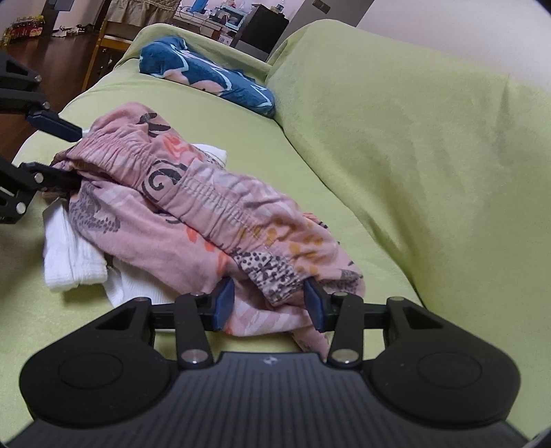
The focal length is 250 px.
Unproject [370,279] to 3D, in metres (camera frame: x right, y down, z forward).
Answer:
(0.128, 0.077, 0.304)

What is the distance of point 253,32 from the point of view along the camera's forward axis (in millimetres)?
1765

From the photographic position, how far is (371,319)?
0.286 feet

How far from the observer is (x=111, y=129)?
0.132 meters

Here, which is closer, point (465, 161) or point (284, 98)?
point (465, 161)

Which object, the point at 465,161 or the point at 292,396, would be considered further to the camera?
the point at 465,161

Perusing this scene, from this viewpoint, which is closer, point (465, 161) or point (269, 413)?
point (269, 413)

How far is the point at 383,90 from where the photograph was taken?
1.648 ft

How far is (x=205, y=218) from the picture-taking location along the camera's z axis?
0.123 metres

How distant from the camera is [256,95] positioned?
0.715m

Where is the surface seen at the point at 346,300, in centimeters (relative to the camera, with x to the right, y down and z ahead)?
(2.9, 3.1, 9.0)

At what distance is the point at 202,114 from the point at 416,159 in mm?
430

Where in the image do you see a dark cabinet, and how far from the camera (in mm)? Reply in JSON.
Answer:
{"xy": [265, 27], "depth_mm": 1774}

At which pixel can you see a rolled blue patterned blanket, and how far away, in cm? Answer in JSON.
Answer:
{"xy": [206, 75], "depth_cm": 63.7}

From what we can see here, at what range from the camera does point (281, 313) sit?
0.132m

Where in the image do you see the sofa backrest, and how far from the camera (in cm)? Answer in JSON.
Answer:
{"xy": [413, 137], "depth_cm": 42.7}

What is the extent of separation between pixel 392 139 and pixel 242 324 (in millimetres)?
478

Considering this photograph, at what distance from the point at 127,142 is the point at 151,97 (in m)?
0.401

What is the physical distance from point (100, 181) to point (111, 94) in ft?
1.311

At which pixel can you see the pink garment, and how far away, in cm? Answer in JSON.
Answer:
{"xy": [193, 206], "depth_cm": 12.3}

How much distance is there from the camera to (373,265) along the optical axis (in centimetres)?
34.0
